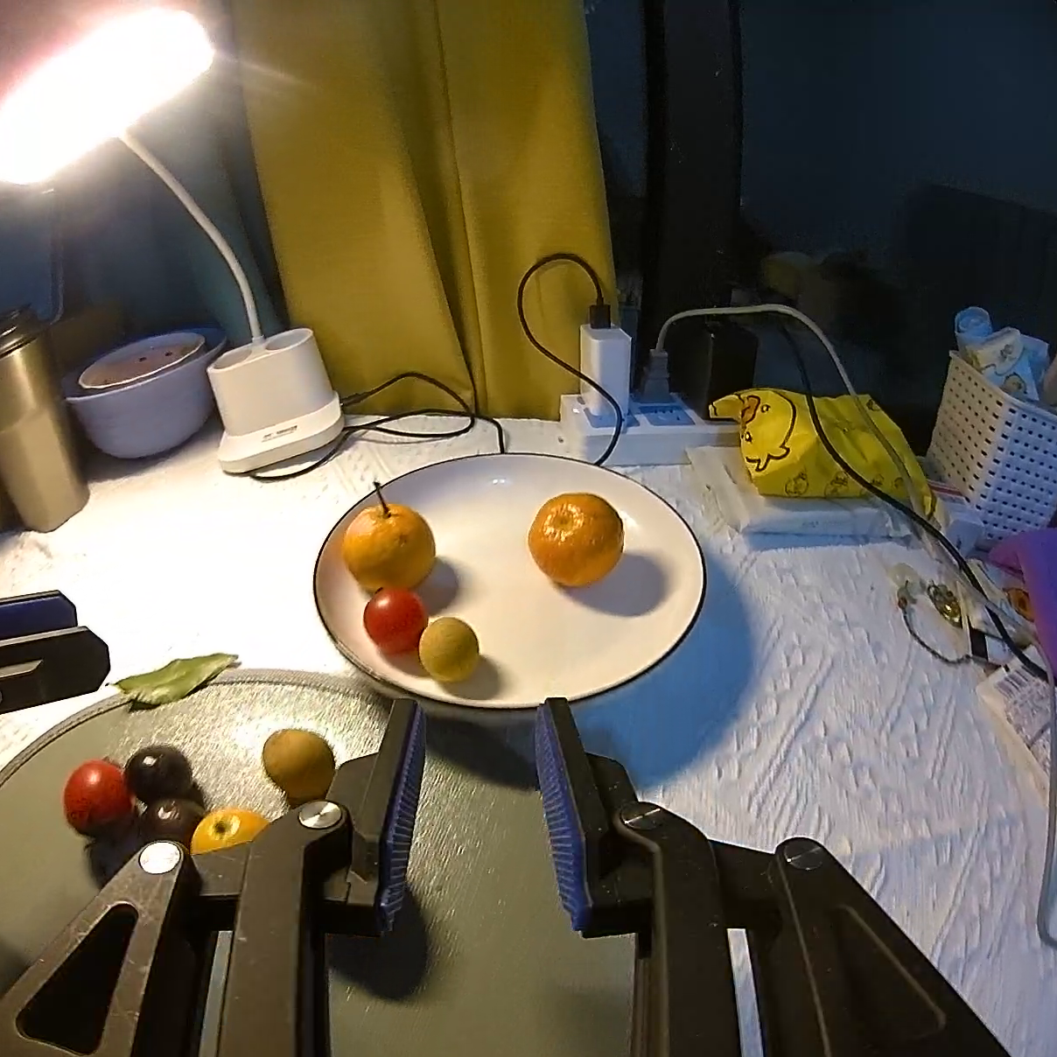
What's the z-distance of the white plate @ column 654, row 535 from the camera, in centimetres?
About 26.4 cm.
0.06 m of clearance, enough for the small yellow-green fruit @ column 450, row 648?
yes
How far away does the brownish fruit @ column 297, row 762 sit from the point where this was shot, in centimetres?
Around 16.7 cm.
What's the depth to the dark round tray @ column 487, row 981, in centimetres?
Around 12.8 cm.
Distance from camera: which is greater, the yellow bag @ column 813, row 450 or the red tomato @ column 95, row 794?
The yellow bag sits farther back.
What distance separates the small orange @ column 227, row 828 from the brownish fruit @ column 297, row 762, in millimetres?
Somewhere around 36 mm.
